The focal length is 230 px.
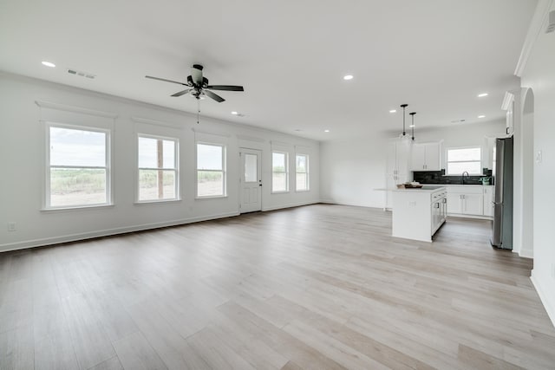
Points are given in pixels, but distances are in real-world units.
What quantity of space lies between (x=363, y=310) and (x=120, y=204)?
4.97 meters

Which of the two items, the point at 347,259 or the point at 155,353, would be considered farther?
the point at 347,259

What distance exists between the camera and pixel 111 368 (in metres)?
1.44

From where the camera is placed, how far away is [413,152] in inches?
307

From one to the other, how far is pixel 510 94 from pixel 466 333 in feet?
15.8

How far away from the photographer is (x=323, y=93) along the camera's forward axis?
4.48m

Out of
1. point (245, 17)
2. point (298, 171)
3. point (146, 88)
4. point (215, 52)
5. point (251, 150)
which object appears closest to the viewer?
point (245, 17)

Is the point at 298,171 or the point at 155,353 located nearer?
the point at 155,353

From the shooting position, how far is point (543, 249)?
2232 millimetres

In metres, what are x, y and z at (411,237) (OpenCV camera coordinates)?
(2.52, 1.00, 4.36)

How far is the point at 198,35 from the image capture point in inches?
106

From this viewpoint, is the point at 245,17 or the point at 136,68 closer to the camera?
the point at 245,17

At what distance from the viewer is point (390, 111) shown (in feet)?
18.6

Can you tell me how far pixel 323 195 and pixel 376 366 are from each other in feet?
30.0

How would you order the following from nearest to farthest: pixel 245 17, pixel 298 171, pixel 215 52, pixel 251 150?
pixel 245 17, pixel 215 52, pixel 251 150, pixel 298 171

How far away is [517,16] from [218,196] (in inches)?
250

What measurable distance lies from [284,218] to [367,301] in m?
4.47

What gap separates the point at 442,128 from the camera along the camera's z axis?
749cm

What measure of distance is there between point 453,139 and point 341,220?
4.68m

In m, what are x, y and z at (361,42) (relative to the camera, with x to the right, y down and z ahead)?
(1.01, -1.72, 2.80)

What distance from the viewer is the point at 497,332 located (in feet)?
5.77

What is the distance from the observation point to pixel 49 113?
13.4 feet

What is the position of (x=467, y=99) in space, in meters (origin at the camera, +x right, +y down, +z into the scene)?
(3.92, -1.77, 4.77)
